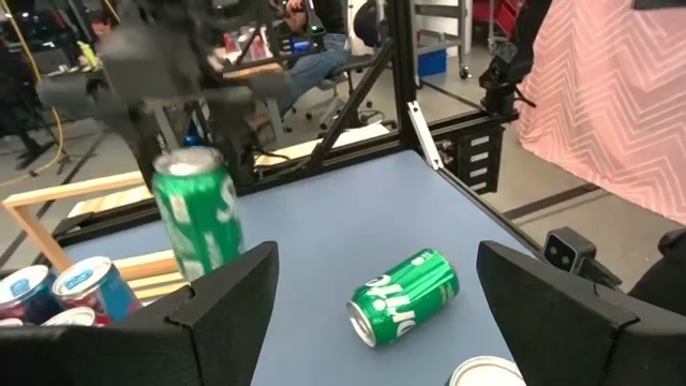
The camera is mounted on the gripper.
- If I'm looking through this camera, how far away is the spot at pixel (x=664, y=88)? Report lengths in millimetres. No need to be exact.
- ~1392 mm
- If I'm looking through this camera, how far away is the spot at pixel (x=622, y=243)? Report lengths in millimetres. No need to be exact.
- ~1439 mm
- If I'm looking through this camera, how far away is the spot at pixel (x=383, y=212)? Report lengths in millimetres. No need to be exact.
- ~586 mm
